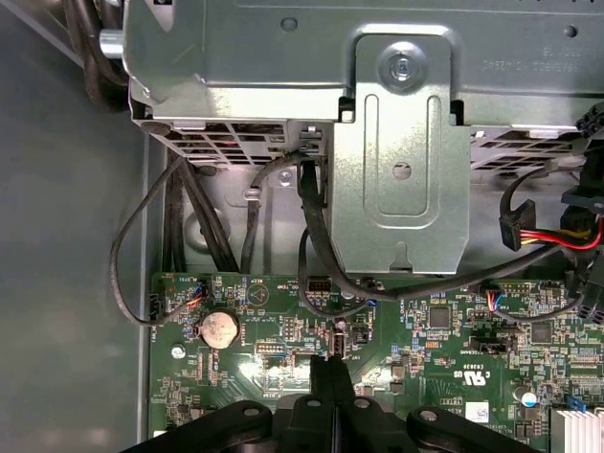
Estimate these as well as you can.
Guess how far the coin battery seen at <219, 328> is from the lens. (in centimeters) 20.8
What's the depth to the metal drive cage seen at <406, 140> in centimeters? 13.5
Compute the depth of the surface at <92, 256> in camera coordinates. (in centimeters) 15.9
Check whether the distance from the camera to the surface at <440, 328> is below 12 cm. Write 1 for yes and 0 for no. 0
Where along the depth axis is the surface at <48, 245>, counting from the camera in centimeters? 13.2
